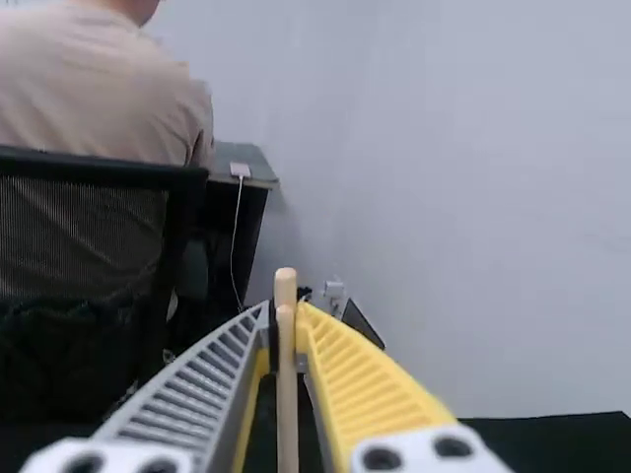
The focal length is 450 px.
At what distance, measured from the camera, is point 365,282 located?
150.4 cm

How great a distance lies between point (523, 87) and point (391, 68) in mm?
567

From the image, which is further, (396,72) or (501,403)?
(396,72)

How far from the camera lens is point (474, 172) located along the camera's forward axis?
103.1 centimetres

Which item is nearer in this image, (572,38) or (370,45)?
(572,38)

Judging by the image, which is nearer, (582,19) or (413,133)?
(582,19)

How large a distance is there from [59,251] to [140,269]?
0.12 m

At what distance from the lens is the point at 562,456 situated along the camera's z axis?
22.61 inches

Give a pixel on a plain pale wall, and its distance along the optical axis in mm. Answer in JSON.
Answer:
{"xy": [472, 148], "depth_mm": 1038}

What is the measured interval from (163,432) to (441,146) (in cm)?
115.8

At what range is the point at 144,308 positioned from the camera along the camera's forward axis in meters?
0.76

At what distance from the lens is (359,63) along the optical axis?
5.218ft

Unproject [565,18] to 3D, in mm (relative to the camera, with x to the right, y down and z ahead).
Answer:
(482, -394, 829)

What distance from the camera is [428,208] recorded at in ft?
3.89

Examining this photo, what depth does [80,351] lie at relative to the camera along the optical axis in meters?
0.71

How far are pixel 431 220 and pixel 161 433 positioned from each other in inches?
45.42

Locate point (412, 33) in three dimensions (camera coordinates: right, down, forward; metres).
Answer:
(0.312, -0.573, 1.304)

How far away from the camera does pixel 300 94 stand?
66.28 inches

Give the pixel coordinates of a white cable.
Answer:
(238, 205)
